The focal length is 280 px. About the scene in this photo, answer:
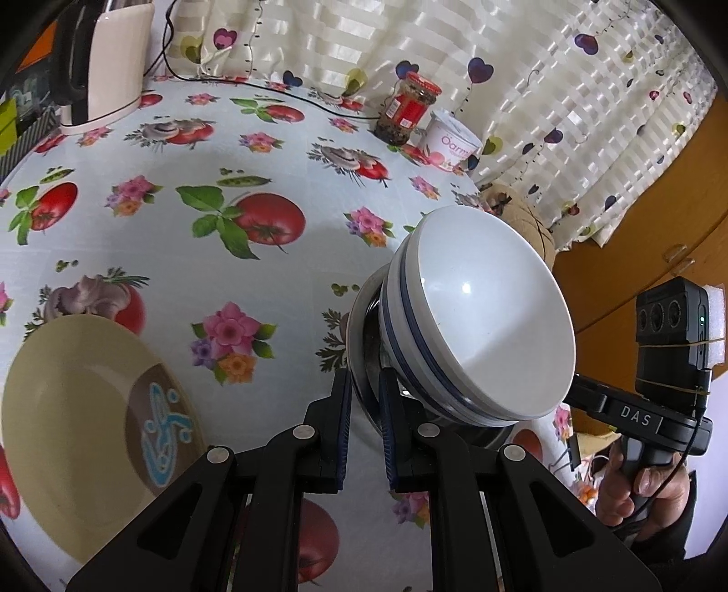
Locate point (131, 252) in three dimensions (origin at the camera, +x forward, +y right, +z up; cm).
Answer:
(15.9, -17.8, 4.2)

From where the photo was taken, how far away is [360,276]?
245mm

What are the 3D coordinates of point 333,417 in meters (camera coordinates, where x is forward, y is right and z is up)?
(0.085, -0.009, -0.036)

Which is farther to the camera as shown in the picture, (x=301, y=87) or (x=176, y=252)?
(x=301, y=87)

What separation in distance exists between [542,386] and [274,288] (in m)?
0.186

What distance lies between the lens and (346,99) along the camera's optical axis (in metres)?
0.462

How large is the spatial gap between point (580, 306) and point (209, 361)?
1096 mm

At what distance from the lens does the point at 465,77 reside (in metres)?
0.421

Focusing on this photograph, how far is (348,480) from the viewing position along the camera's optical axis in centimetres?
15.8

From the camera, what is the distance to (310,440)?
73 millimetres

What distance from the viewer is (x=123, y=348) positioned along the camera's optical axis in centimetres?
10.8

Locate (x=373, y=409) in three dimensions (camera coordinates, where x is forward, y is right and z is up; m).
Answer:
(0.120, 0.005, -0.046)

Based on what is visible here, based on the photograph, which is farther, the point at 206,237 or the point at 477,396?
the point at 206,237

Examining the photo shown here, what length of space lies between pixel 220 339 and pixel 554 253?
2.798ft

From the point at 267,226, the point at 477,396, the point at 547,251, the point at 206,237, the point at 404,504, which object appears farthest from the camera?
the point at 547,251

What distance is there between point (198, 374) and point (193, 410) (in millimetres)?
29

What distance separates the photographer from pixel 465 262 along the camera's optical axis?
0.473 feet

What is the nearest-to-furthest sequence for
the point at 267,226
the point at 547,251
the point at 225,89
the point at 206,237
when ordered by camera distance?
the point at 206,237
the point at 267,226
the point at 225,89
the point at 547,251

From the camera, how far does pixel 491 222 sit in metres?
0.143

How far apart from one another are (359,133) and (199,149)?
0.270 metres

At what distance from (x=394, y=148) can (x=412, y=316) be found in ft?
1.416

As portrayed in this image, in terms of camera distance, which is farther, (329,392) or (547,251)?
(547,251)

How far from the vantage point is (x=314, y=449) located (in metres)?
0.074
